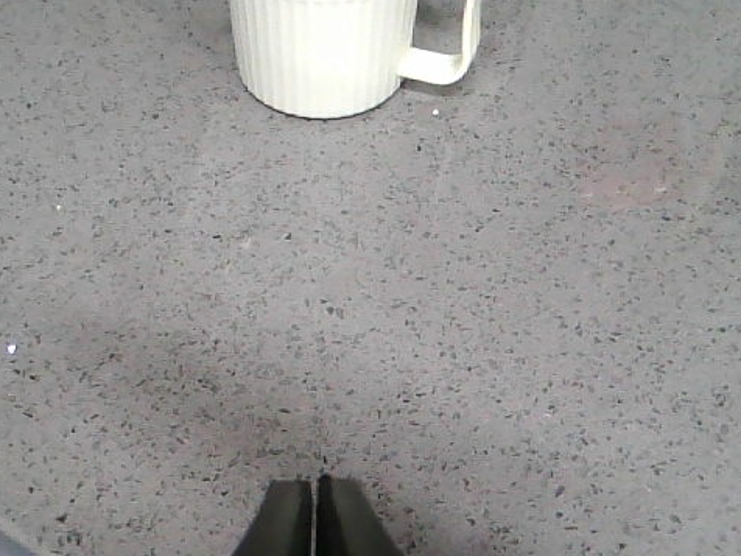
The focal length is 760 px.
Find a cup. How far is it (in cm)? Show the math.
Pixel: (318, 56)
Opposite edges: (237, 56), (474, 56)
Size in pixels = 474 - 237 = 237 px
Actual size ≈ 9.7 cm
Depth = focal length · actual size / size in pixels = 760 · 9.7 / 237 = 31.1 cm
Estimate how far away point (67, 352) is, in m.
0.255
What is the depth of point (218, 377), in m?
0.248
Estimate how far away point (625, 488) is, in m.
0.226
